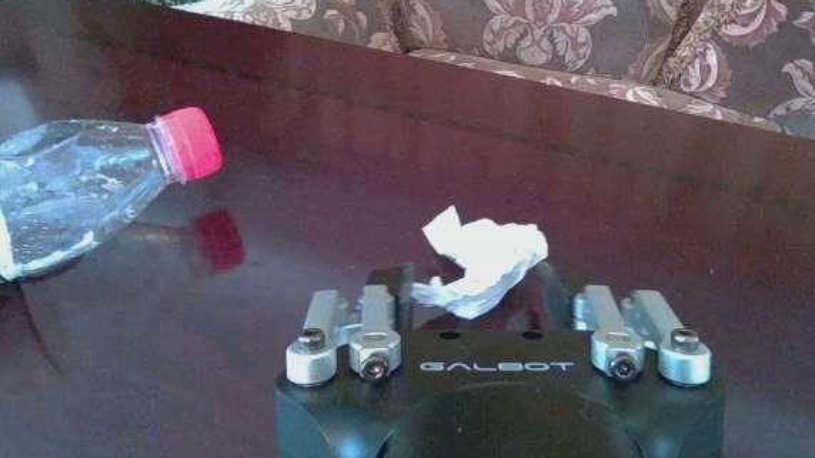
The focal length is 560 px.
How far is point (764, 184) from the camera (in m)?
0.297
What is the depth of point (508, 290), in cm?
23.0
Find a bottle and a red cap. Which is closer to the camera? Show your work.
Bottle: at (77, 179), depth ≈ 22.0 cm
Red cap: at (194, 153), depth ≈ 25.1 cm
Compare the depths: 22.0 < 25.1
Closer: bottle
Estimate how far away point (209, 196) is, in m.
0.275
